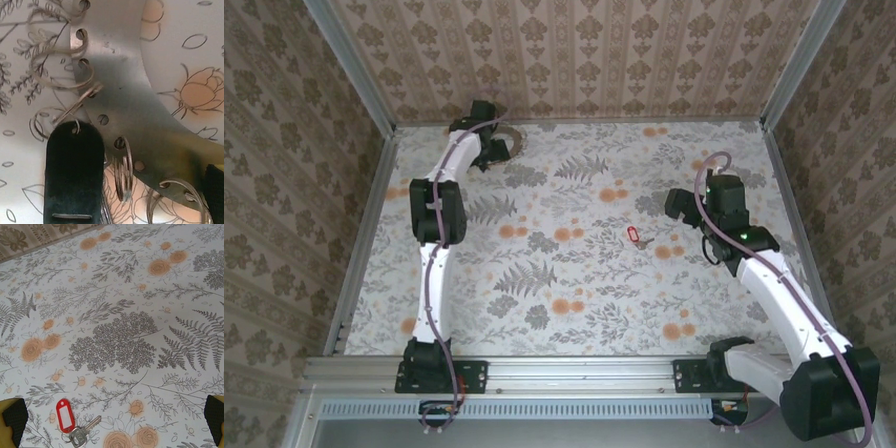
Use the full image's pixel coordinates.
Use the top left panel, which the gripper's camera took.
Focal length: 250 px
1. Distance of the black tag at (74, 179) from the lens?
(A) 6.5 inches
(B) 2.1 inches
(C) 3.7 inches
(D) 1.2 inches
C
